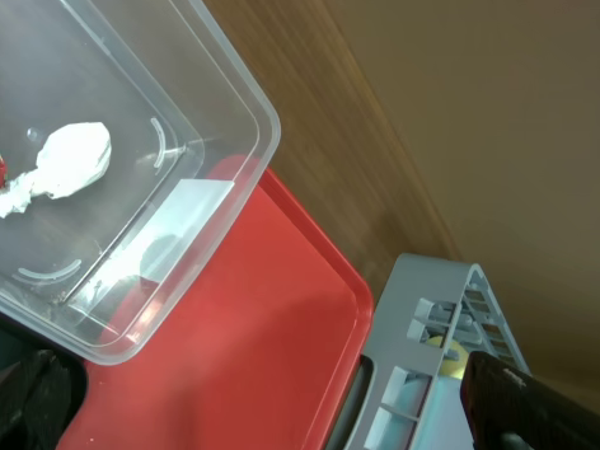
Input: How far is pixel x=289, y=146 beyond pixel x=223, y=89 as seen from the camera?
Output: About 16.3 cm.
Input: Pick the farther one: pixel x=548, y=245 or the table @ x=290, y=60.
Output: Pixel x=548, y=245.
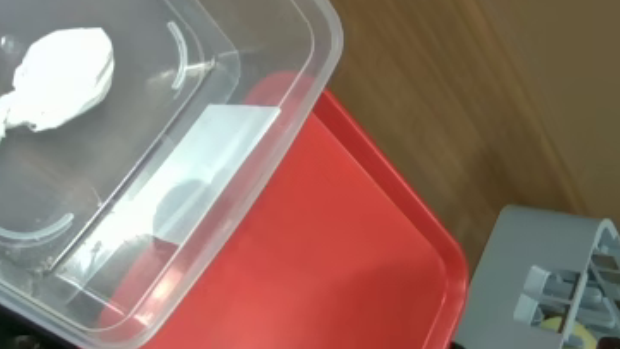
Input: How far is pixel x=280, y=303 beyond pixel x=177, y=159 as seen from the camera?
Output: About 9.2 cm.
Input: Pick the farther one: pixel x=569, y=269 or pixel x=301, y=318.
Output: Pixel x=569, y=269.
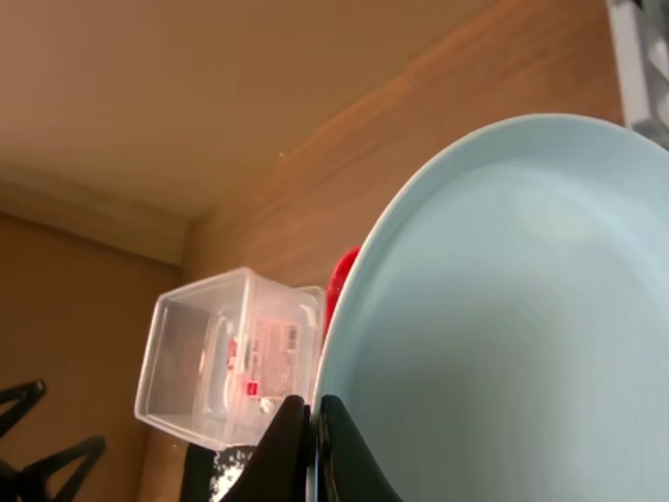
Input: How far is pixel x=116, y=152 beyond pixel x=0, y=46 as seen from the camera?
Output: About 22.1 cm.
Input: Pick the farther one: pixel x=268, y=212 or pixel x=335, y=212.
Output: Pixel x=268, y=212.
